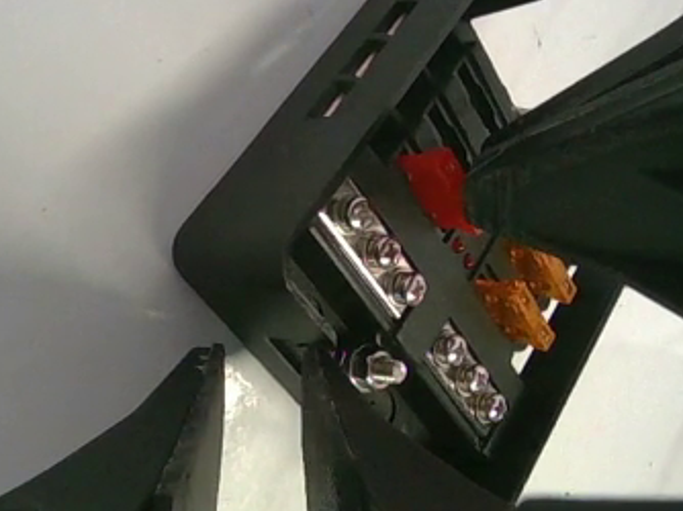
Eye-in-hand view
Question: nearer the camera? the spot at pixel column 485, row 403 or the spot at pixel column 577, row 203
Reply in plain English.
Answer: The spot at pixel column 577, row 203 is closer to the camera.

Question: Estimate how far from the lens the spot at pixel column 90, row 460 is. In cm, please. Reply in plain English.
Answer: Approximately 8.9 cm.

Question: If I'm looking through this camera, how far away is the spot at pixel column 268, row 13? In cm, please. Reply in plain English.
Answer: Roughly 15.8 cm from the viewpoint.

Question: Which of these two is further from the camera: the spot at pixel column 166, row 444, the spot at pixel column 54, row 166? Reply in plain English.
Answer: It would be the spot at pixel column 54, row 166.

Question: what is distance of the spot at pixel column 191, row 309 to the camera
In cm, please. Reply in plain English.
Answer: The spot at pixel column 191, row 309 sits about 14.9 cm away.

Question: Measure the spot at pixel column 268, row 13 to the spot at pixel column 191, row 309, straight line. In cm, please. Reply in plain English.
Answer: approx 6.0 cm

